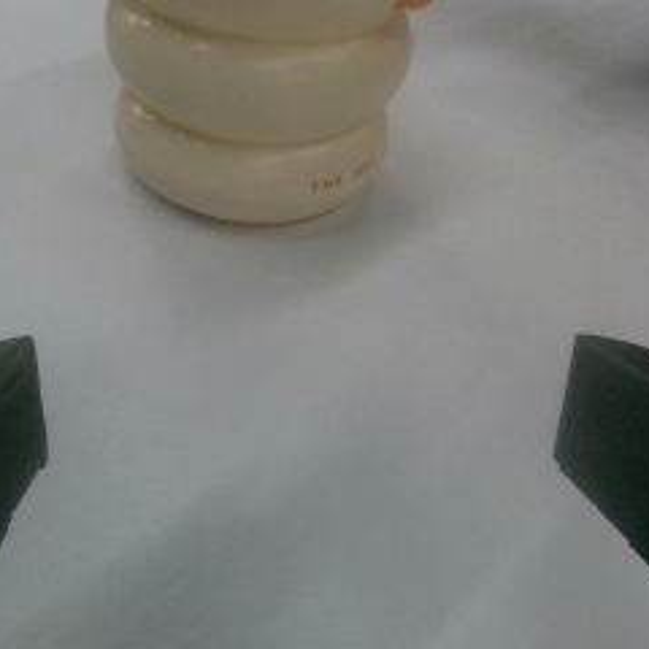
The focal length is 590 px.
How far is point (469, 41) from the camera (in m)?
0.334
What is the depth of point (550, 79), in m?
0.310
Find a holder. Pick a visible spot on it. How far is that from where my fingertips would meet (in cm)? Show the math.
Where the fingertips would meet: pixel (293, 363), depth ≈ 11.4 cm
Holder: pixel (260, 114), depth ≈ 17.3 cm
Ahead = object depth − fingertip depth = 17.3 − 11.4 = 5.9 cm
Right of the fingertips ≈ -0.5 cm
Down from the fingertips ≈ -6.9 cm
Distance = √(ahead² + right² + down²) = √(5.9² + (-0.5)² + (-6.9)²) = 9.1 cm
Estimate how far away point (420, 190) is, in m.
0.234
